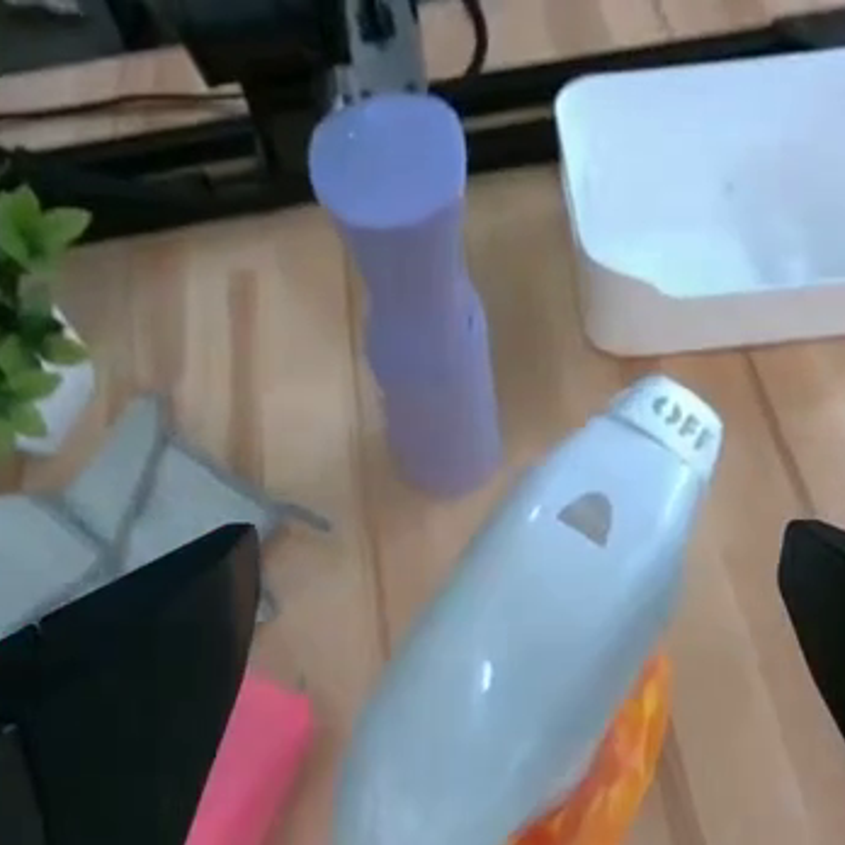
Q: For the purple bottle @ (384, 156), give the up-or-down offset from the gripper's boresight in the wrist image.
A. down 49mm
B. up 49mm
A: B
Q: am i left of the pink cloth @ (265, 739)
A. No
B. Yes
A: A
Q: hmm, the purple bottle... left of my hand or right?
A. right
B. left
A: B
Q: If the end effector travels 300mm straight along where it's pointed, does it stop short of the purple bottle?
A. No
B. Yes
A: A
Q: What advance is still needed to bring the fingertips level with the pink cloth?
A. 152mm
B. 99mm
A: A
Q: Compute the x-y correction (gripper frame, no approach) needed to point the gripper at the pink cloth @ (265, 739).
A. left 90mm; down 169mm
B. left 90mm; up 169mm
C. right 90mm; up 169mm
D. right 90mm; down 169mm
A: A
